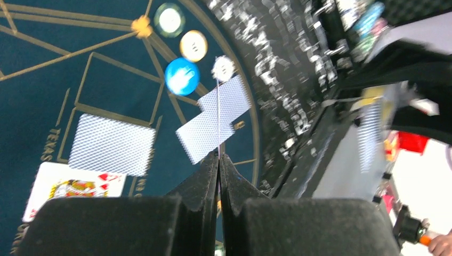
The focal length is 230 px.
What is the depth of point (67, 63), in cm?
24.1
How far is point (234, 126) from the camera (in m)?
0.392
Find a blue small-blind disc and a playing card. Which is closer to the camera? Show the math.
Blue small-blind disc: pixel (183, 76), depth ≈ 32.0 cm
Playing card: pixel (62, 181), depth ≈ 25.0 cm
Comparison: 25.0 < 32.0
Closer: playing card
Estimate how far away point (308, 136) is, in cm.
54.8
